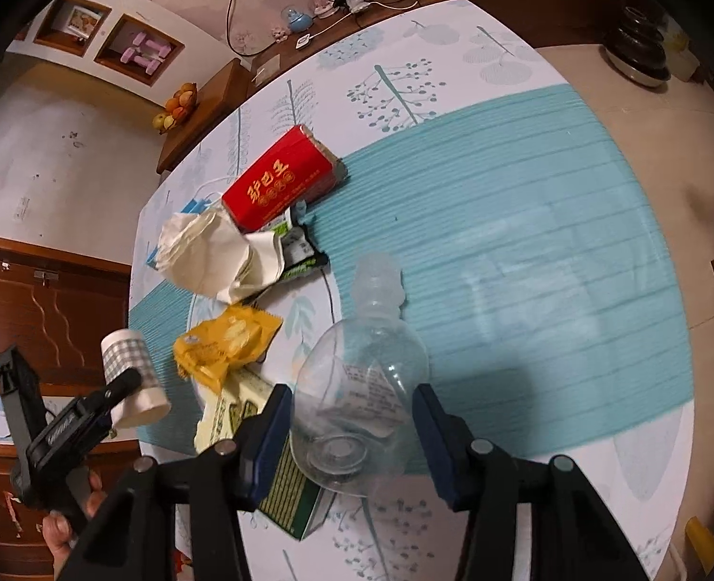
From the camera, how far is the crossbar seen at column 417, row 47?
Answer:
Not found
Looking at this photo, what's the depth of the yellow wrapper?
Answer:
About 19.9 cm
What depth would a depth sensor at the camera report for the red box?
Answer:
About 19.1 cm
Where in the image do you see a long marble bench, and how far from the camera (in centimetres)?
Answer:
Not in the image
Do you see a black-and-green wrapper anywhere?
Answer:
Yep
Range to point column 236, row 416?
Answer:
About 18.5 cm
